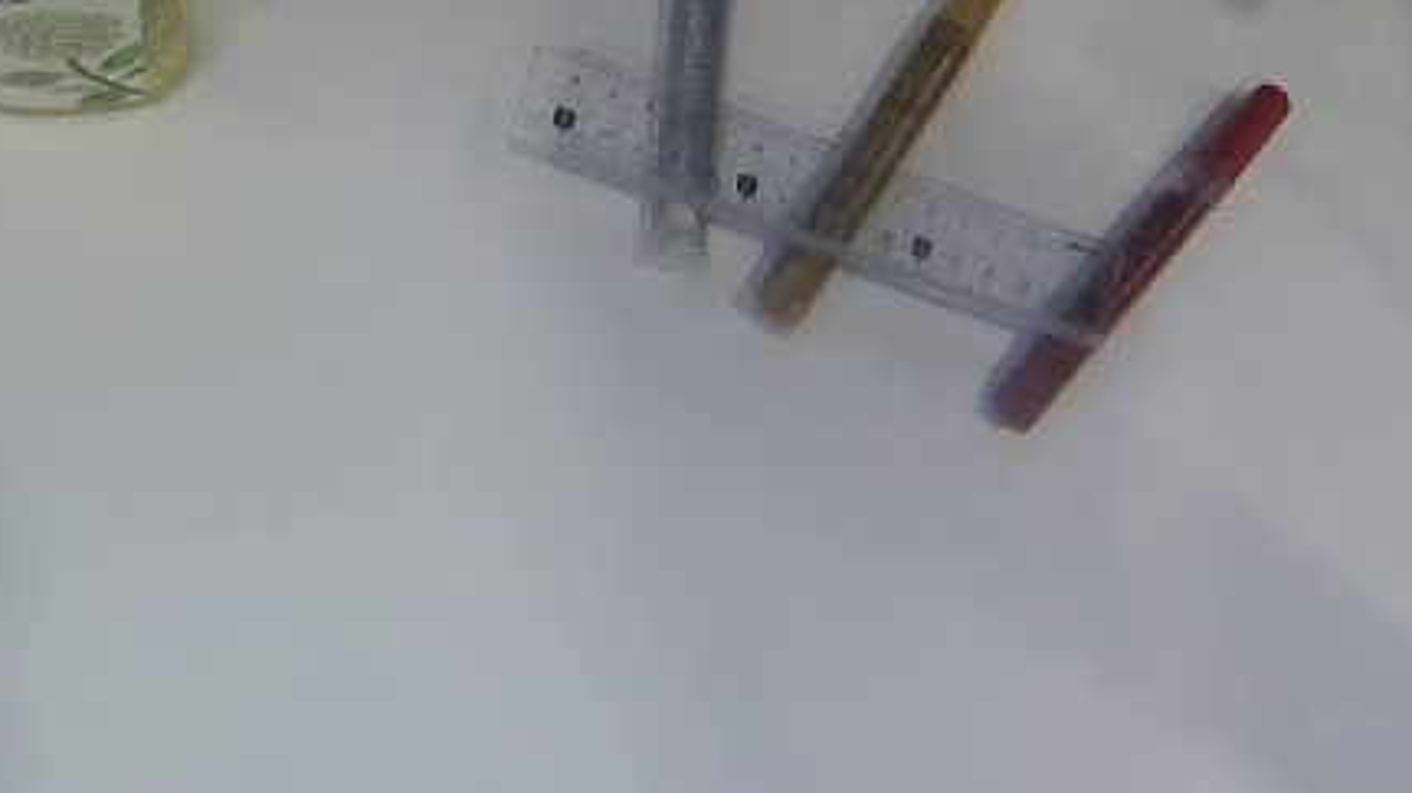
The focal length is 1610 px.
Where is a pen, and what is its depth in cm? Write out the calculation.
Pixel: (1190, 188)
Edges: (998, 422), (1277, 86)
Size in the image = √((1277 − 998)² + (422 − 86)²) = 437 px
Actual size ≈ 12.8 cm
Depth = focal length × actual size / size in the image = 1610 × 12.8 / 437 = 47.2 cm
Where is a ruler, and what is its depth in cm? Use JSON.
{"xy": [938, 240], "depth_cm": 43.3}
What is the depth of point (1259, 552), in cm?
45.5
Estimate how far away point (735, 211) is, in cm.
42.1
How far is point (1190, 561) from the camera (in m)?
0.450
